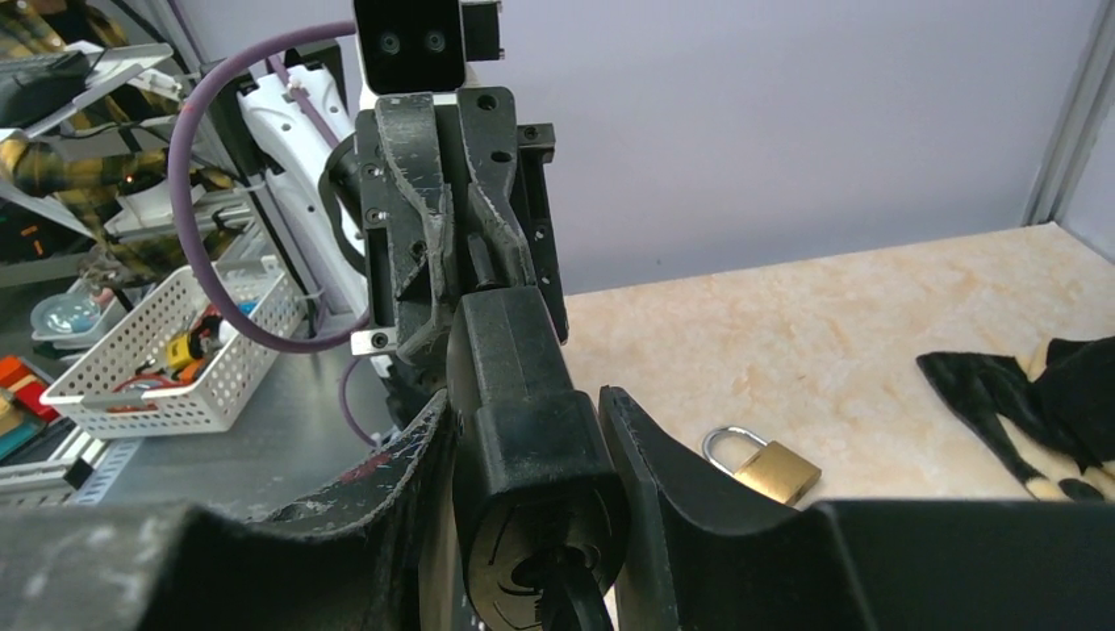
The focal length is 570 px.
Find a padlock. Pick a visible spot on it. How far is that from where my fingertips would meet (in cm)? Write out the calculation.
Where the fingertips would meet: at (542, 398), depth ≈ 14.9 cm
Padlock: at (776, 472), depth ≈ 49.9 cm
Forward = object depth - fingertip depth = 49.9 - 14.9 = 35.0 cm
Right of the fingertips ≈ 19.6 cm
Down from the fingertips ≈ 11.4 cm
Total distance = √(forward² + right² + down²) = √(35.0² + 19.6² + 11.4²) = 41.7 cm
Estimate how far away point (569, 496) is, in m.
0.093
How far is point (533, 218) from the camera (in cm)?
21.4
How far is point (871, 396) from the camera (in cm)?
56.4
